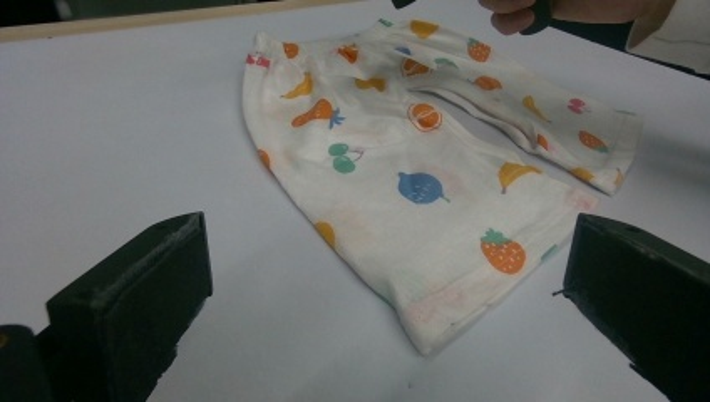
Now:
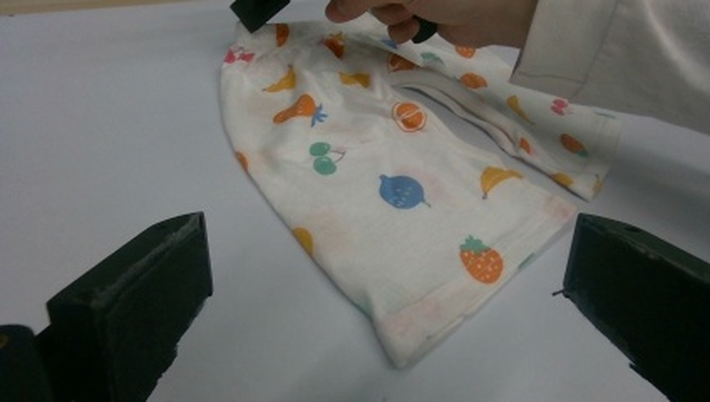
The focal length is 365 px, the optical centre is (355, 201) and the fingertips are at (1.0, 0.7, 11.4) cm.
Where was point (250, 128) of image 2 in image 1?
[271, 130]
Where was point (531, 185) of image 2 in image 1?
[550, 179]
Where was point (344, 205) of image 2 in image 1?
[364, 200]
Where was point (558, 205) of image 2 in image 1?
[579, 198]
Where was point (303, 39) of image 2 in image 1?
[318, 49]
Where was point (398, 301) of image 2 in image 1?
[420, 290]
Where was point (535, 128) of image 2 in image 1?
[551, 126]
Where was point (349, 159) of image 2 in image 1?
[367, 158]
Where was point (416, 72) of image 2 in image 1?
[430, 76]
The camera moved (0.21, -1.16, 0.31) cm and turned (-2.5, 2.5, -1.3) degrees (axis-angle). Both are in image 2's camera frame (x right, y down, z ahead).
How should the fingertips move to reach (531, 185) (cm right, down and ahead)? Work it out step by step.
Same point in image 1: (550, 179)
Lens distortion: small
Without the rotation = (550, 179) rotated by (2.5, -2.5, 1.3) degrees = (531, 168)
Parallax in y = 168 - 185 = -17 px
Pixels from centre = 168 - 201 = -33 px
Depth = (focal length × move down - pixels from centre × move ahead) / parallax = (365 × (-1.16) - (-33) × 0.31) / (-17) = (-423.4 - (-10.23)) / (-17) = -413.17 / (-17) = 24.3 cm
Right of the camera = (x - centre x) × depth / focal length = (531 - 355) × 24.3 / 365 = 11.7 cm
Down from the camera = (y - centre y) × depth / focal length = (185 - 201) × 24.3 / 365 = -1.1 cm
Offset = (right, down, depth) - fingertips = (11.7, -1.1, 24.3) - (1.0, 0.7, 11.4) = (10.7, -1.8, 12.9) cm
Between the fingers? no
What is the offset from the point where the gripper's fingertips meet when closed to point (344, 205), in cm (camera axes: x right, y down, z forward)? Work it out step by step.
Same point in image 1: (364, 200)
Lens distortion: small
Without the rotation = (364, 200) rotated by (2.5, -2.5, 1.3) degrees = (348, 184)
Parallax in y = 184 - 205 = -21 px
Pixels from centre = 184 - 201 = -17 px
Depth = (focal length × move down - pixels from centre × move ahead) / parallax = (365 × (-1.16) - (-17) × 0.31) / (-21) = (-423.4 - (-5.27)) / (-21) = -418.13 / (-21) = 19.9 cm
Right of the camera = (x - centre x) × depth / focal length = (344 - 355) × 19.9 / 365 = -0.6 cm
Down from the camera = (y - centre y) × depth / focal length = (205 - 201) × 19.9 / 365 = 0.2 cm
Offset = (right, down, depth) - fingertips = (-0.6, 0.2, 19.9) - (1.0, 0.7, 11.4) = (-1.6, -0.5, 8.5) cm
Between the fingers? no
